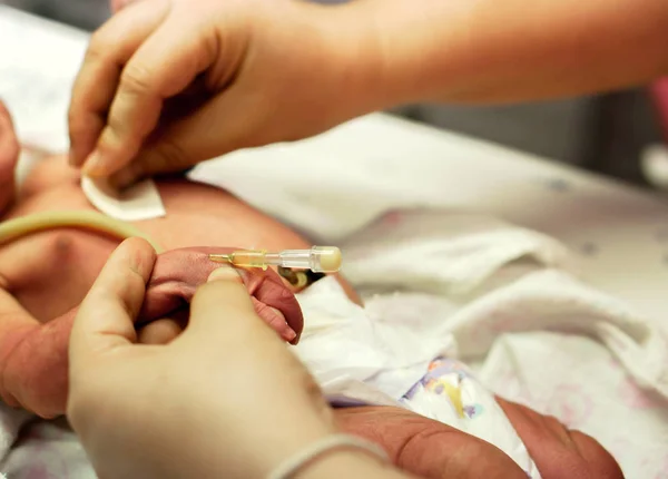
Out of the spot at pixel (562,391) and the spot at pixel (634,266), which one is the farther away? The spot at pixel (634,266).
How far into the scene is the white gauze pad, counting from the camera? 0.468 m.
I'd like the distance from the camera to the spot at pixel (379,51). 0.507 m.
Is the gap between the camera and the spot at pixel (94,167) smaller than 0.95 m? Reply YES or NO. YES.
